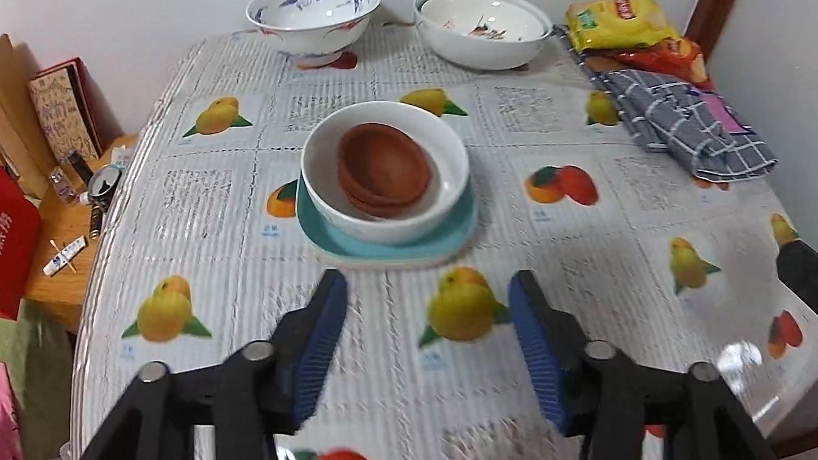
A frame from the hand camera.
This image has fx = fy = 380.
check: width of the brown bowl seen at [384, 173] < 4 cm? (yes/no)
No
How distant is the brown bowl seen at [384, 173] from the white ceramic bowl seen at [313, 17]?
The distance separating the white ceramic bowl seen at [313, 17] and the brown bowl seen at [384, 173] is roughly 35.1 cm.
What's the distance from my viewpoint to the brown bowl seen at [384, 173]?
Measured from the camera, the brown bowl seen at [384, 173] is 28.9 cm away.
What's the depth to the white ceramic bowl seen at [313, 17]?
From the lens, the white ceramic bowl seen at [313, 17] is about 50.3 cm away.
